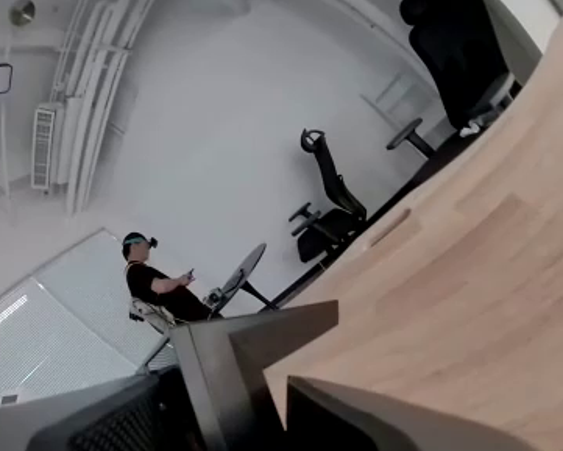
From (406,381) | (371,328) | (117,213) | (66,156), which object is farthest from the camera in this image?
(117,213)

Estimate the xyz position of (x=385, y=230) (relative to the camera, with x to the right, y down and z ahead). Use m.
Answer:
(0.216, 0.006, 0.494)

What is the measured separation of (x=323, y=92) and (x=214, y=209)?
4.723 feet

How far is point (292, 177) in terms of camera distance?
6.985 ft

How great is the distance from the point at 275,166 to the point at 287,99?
56.8 cm

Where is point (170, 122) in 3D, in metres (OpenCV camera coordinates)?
(-1.026, -1.050, 2.098)

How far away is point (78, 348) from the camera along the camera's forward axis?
139.5 cm

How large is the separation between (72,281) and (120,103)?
199.6 cm

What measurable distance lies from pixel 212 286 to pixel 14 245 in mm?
2315

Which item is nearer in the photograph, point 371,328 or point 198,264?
point 371,328

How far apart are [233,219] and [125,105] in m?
1.716

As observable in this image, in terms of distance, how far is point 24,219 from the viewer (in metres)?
1.663

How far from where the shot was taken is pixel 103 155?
7.615 feet

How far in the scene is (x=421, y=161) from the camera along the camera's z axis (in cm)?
190.1

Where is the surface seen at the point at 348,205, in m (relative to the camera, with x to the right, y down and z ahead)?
(0.462, -0.142, 1.680)

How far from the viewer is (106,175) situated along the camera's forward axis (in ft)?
7.912

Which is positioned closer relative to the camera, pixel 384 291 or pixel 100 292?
pixel 384 291

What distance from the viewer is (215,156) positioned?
2160 millimetres

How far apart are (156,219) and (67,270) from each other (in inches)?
45.55

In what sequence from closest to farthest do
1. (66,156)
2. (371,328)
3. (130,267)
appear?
(371,328) < (130,267) < (66,156)

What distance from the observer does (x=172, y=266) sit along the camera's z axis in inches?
103.79

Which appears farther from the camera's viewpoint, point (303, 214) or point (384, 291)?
point (303, 214)

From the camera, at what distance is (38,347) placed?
113.8 centimetres
